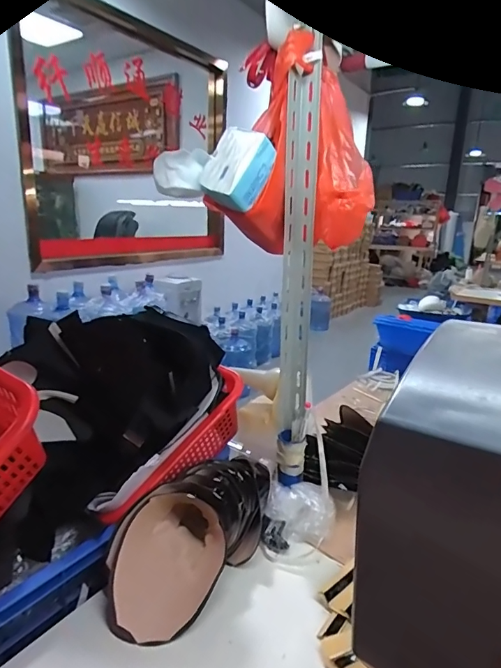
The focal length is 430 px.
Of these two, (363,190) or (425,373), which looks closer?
(425,373)

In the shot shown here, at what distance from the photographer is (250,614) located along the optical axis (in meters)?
0.54

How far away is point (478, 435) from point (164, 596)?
0.54 m

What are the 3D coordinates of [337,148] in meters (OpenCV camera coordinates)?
(0.113, -0.242, 0.566)

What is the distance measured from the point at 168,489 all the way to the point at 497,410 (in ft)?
1.85

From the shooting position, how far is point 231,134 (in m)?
0.56

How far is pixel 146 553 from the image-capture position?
591 millimetres

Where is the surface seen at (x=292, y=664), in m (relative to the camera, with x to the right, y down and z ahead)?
(0.047, 0.365, 0.480)

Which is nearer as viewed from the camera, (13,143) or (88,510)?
(88,510)

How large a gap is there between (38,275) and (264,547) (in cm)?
220.2

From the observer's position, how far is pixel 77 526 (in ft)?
1.96

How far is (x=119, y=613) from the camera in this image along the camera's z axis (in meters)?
0.52

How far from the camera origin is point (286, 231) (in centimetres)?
62.8

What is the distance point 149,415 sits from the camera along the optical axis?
2.324 ft

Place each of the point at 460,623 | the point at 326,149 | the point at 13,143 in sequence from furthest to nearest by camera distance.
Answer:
the point at 13,143 → the point at 326,149 → the point at 460,623

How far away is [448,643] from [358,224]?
48.5 centimetres

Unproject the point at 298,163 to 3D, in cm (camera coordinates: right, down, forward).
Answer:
(6.9, -24.2, 61.8)

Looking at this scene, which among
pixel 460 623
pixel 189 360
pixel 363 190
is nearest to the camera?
pixel 460 623

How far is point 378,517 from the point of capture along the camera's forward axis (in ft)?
0.51

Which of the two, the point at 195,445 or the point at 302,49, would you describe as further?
the point at 195,445

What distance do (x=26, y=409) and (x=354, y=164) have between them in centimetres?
49.8

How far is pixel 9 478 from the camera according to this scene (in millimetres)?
513

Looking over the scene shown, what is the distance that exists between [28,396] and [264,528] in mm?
377
